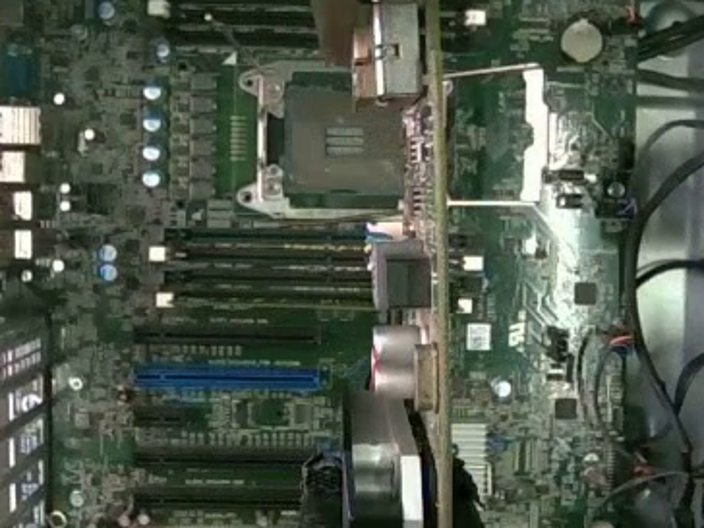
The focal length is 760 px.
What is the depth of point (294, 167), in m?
0.37
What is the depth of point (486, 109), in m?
0.37
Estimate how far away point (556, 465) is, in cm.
38.2
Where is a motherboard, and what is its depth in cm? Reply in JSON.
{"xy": [221, 194], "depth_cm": 37.0}
